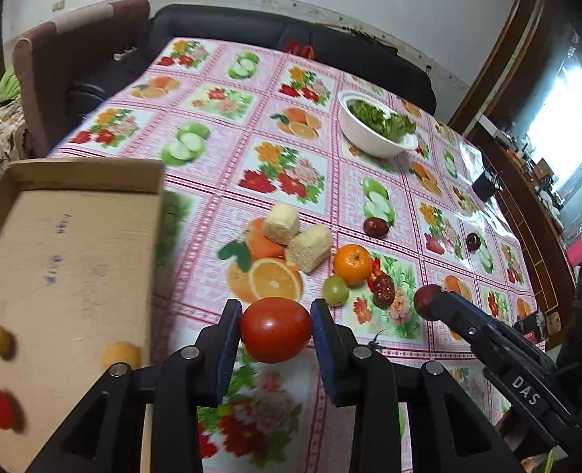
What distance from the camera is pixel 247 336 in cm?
10.6

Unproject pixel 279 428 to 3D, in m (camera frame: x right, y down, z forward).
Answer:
(-0.005, 0.133, 0.133)

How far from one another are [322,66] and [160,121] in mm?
353

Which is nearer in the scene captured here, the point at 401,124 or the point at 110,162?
the point at 110,162

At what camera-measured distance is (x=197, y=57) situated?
352mm

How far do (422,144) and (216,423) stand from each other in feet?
1.903

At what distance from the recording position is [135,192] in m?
0.200

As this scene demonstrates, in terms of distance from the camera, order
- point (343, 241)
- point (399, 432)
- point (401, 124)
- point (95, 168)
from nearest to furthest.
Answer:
point (399, 432)
point (95, 168)
point (343, 241)
point (401, 124)

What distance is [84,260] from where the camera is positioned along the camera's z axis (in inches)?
5.69

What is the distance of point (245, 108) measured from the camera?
1.106 ft

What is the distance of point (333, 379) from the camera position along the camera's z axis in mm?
69

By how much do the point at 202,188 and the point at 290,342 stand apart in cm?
18.5

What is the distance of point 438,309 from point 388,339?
76mm

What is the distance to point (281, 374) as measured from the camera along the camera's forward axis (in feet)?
0.520

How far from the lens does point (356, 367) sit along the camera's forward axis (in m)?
0.072

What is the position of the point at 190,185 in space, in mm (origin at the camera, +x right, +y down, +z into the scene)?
(-100, -52, 230)

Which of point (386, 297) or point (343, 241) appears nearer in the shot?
point (386, 297)
